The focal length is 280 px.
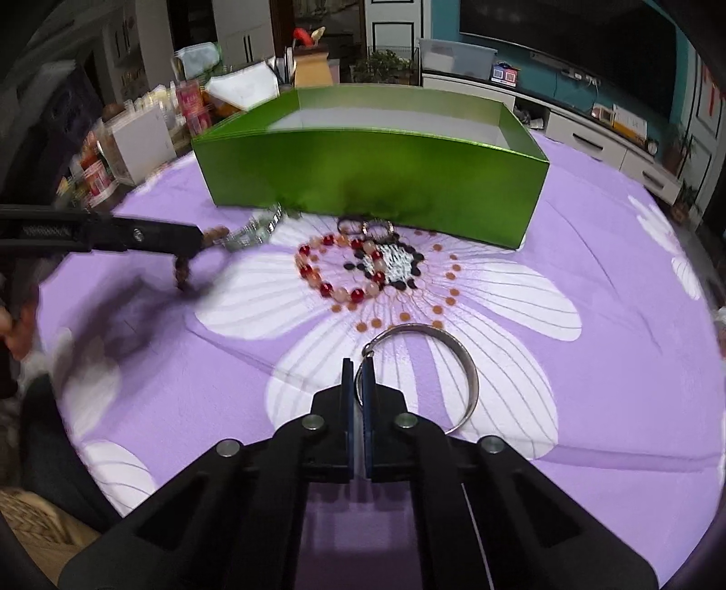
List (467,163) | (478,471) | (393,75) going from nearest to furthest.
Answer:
1. (478,471)
2. (467,163)
3. (393,75)

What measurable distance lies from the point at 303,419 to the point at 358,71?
2.17 metres

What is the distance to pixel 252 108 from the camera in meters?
0.24

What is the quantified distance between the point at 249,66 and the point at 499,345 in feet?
2.21

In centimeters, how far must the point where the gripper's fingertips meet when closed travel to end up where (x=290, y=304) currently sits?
6.1

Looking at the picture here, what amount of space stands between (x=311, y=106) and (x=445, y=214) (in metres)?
0.28

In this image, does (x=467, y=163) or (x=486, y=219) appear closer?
(x=467, y=163)

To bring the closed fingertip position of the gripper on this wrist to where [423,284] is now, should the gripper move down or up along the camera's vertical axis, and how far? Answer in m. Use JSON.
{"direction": "up", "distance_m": 0.043}

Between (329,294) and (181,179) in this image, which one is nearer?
(329,294)

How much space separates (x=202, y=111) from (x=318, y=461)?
56.7 centimetres

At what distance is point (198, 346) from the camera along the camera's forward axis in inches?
5.68

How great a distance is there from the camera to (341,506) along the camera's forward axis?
0.304 ft

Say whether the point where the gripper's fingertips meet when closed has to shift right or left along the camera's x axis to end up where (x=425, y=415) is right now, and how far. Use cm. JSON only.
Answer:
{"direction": "right", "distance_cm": 2.9}

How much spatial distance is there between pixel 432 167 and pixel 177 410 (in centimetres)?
20.5

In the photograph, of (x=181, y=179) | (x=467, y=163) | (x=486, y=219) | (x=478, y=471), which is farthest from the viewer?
(x=181, y=179)

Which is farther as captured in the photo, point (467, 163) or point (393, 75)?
point (393, 75)

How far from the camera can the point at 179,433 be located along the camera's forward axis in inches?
4.36

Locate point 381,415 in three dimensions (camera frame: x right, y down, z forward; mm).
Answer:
(7, 40, 87)

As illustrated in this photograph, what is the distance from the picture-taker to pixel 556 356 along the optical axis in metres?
0.13

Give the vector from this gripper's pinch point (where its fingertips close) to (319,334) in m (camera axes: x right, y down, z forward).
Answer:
(-0.022, -0.016, 0.018)

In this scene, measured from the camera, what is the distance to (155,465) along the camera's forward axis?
0.10 metres

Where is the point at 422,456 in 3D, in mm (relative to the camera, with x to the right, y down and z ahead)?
(17, 43, 64)

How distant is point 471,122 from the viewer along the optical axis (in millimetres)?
275

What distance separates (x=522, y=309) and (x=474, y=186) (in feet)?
0.27

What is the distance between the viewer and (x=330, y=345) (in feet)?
0.47

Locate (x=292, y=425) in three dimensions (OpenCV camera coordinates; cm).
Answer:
(-2.1, 4.0, 7.9)

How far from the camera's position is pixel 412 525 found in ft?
0.28
